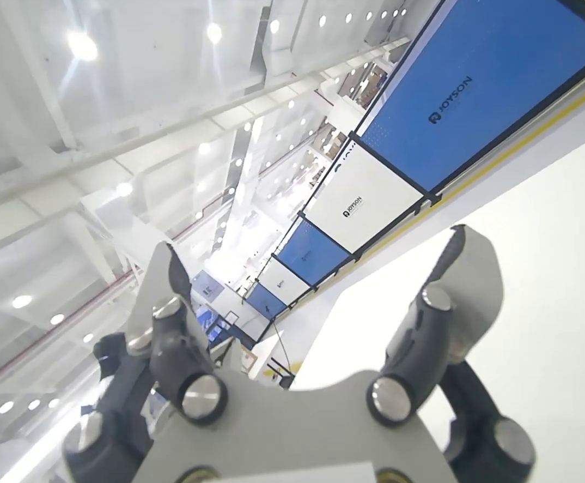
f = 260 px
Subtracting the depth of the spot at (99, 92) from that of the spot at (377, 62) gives two hundred ninety-two centimetres.
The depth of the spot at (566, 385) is eighteen centimetres.
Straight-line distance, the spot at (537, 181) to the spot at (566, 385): thirty-one centimetres.
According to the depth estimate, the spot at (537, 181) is thirty-four centimetres from the camera.
